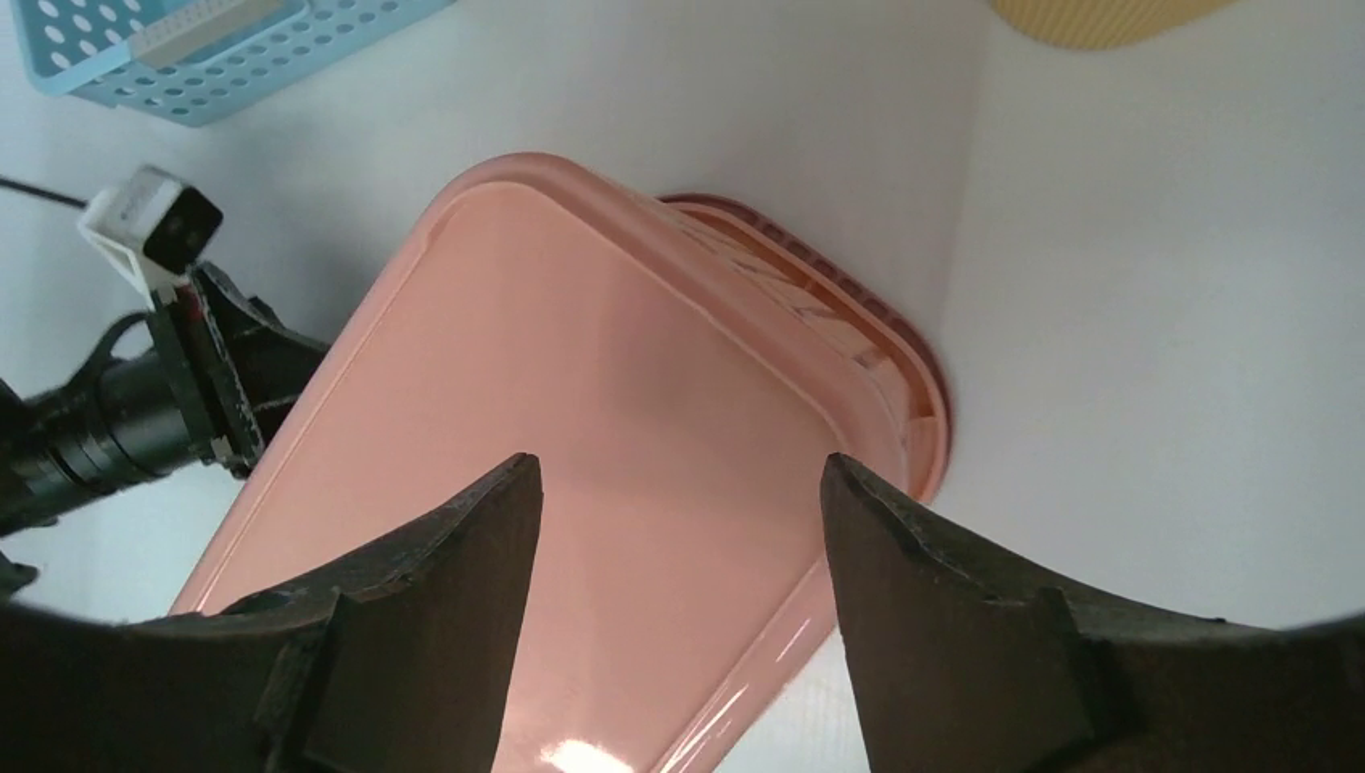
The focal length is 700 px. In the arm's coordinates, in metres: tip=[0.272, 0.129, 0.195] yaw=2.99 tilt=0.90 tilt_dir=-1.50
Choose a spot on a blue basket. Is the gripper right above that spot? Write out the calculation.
Blue basket: at (182, 60)
Where the gripper would land: (703, 455)
Gap right in the image ≈ -0.305 m
Gap up in the image ≈ 0.180 m
Image right, in the arm's axes = (cos(yaw), sin(yaw)) = (cos(2.99), sin(2.99)) = (-0.989, 0.151)
Image up, in the arm's axes = (-sin(yaw), cos(yaw)) = (-0.151, -0.989)
Move = gap right · image right + gap up · image up = -0.305 · (-0.989, 0.151) + 0.180 · (-0.151, -0.989) = (0.274, -0.224) m
Target = tip + move = (0.272, 0.129) + (0.274, -0.224) = (0.546, -0.095) m
Distance to move = √(0.274² + (-0.224)²) = 0.354 m
Lined up (within 0.02 m)? 0.354 ≥ 0.02, so no
